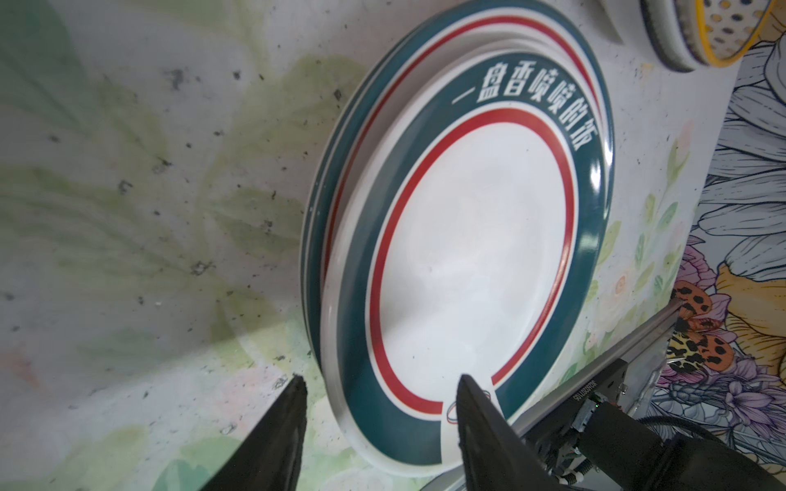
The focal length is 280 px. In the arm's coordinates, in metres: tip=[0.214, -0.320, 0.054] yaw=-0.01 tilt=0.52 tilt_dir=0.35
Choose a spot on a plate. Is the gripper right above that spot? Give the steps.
Plate: pixel (473, 220)
Where the gripper would land: (371, 372)
Offset right in the picture ~ 0.064 m
Offset up in the picture ~ 0.045 m
Picture right, in the arm's axes = (cos(yaw), sin(yaw)) = (cos(-0.01), sin(-0.01)) = (1.000, -0.010)
Picture up, in the arm's axes = (-sin(yaw), cos(yaw)) = (0.010, 1.000)
Move = offset right * picture right + offset up * picture up = 0.064 * (1.000, -0.010) + 0.045 * (0.010, 1.000) = (0.064, 0.044) m
Goal = tip + move = (0.214, -0.320) + (0.064, 0.044) = (0.278, -0.276) m
Distance to move = sqrt(0.064**2 + 0.044**2) = 0.078 m
Lined up (within 0.02 m)? 0.078 >= 0.02, so no
